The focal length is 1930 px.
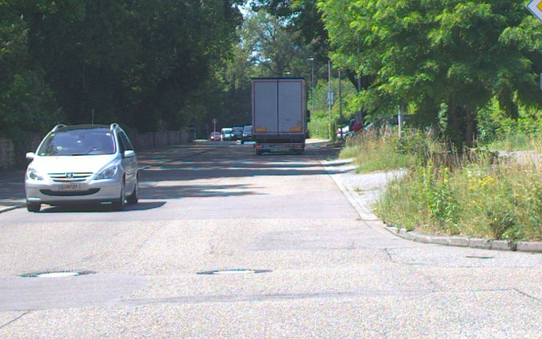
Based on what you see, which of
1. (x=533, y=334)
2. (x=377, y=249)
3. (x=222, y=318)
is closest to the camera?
(x=533, y=334)

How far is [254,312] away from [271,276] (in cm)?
412

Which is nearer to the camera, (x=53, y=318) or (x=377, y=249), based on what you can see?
(x=53, y=318)

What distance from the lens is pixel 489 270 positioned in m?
19.2

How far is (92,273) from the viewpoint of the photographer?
68.9 ft

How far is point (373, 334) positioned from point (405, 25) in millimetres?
28874

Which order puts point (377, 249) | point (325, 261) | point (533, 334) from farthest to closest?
point (377, 249), point (325, 261), point (533, 334)

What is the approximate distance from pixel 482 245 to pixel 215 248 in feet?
11.2

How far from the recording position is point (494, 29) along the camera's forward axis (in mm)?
41446

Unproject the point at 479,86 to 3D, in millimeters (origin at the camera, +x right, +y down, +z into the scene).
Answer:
(4562, -1805, 42297)

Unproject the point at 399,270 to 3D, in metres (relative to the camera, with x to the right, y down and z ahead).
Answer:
(1.30, 1.02, 19.58)

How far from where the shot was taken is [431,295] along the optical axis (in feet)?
52.9

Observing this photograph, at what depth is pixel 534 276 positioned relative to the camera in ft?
59.3

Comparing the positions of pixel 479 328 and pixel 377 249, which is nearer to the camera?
pixel 479 328

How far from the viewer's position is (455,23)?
41.7 metres

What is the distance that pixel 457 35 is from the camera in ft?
133

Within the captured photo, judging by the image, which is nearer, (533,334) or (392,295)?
(533,334)

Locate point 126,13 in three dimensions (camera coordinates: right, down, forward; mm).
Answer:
(-5511, -5920, 73774)

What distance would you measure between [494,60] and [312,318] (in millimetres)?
27913

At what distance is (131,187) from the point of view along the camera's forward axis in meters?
34.6

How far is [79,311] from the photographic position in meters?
15.7

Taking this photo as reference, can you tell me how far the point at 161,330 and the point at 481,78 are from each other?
28821 millimetres

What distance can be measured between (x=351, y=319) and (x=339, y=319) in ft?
0.41
